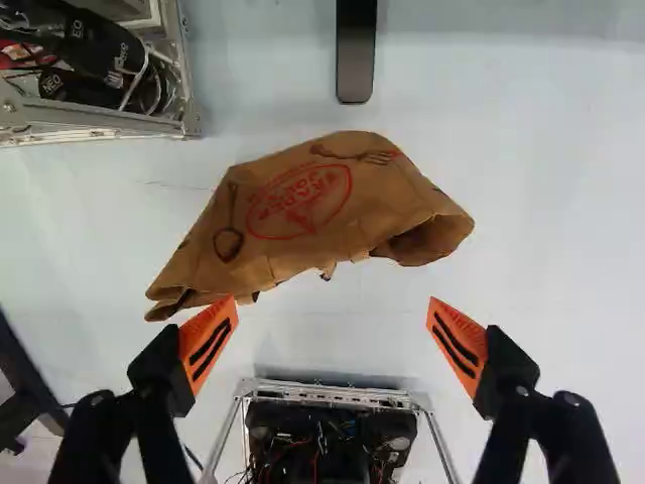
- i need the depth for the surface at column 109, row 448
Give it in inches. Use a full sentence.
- From the lens, the surface at column 109, row 448 is about 3.8 in away.
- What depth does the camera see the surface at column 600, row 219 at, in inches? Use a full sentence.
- The surface at column 600, row 219 lies at roughly 22.1 in from the camera.
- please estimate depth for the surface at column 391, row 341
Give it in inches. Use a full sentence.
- From where the picture was taken, the surface at column 391, row 341 is about 27.6 in away.
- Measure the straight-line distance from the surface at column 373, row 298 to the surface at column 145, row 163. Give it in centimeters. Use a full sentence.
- In the real scene, the surface at column 373, row 298 and the surface at column 145, row 163 are separated by 62.6 cm, point to point.
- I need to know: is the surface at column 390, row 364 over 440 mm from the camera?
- yep
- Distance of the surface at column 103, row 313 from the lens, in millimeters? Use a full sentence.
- In this image, the depth of the surface at column 103, row 313 is roughly 684 mm.
